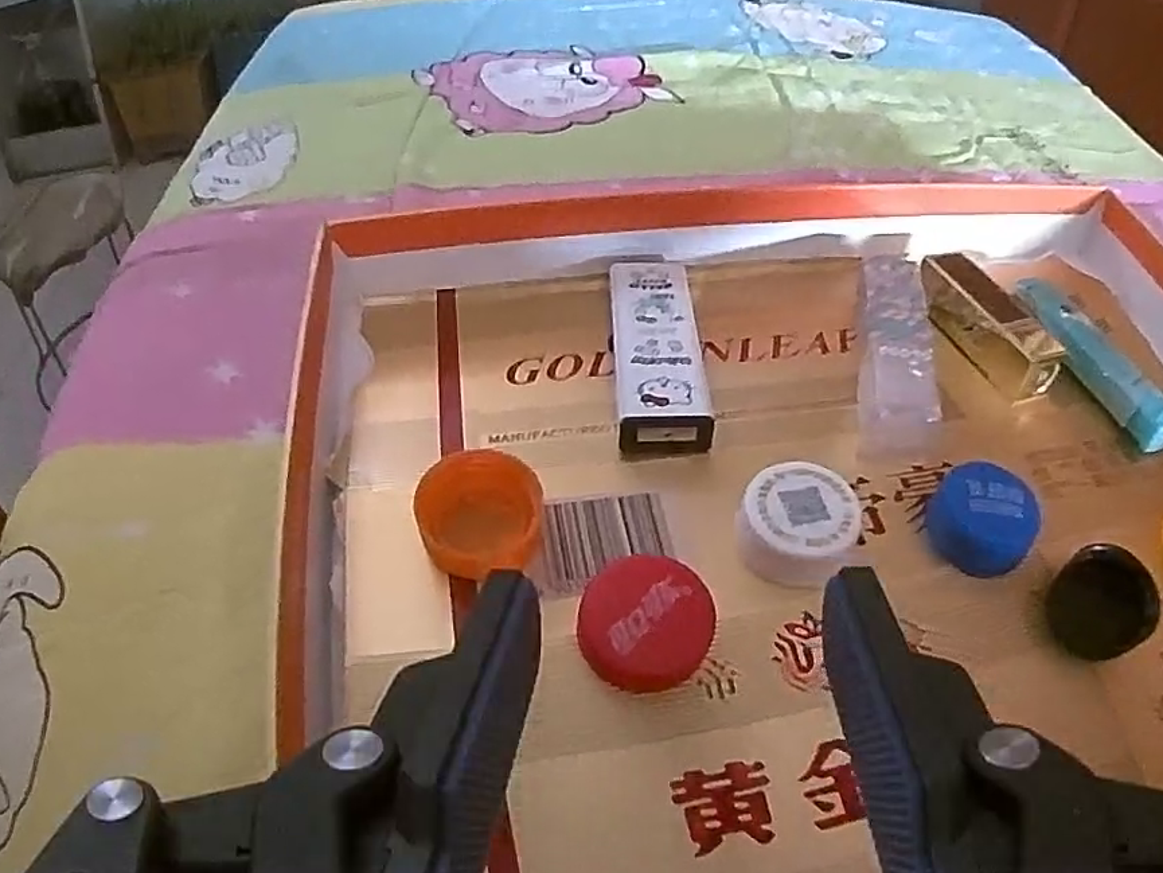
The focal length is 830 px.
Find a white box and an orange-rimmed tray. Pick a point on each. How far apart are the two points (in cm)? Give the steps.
White box: pixel (656, 357), depth ~ 22.9 cm
Orange-rimmed tray: pixel (297, 511), depth ~ 17.1 cm
Difference across the image ~ 8.8 cm
Depth difference = 22.9 - 17.1 = 5.8 cm
Total distance = sqrt(difference across the image**2 + depth difference**2) = sqrt(8.8**2 + 5.8**2) = 10.5 cm
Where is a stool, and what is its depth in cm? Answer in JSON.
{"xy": [58, 230], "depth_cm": 88.5}
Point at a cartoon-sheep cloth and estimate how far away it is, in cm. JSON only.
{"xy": [561, 97], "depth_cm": 38.4}
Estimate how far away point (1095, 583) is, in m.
0.188
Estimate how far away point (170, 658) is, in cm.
16.2
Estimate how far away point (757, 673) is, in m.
0.176
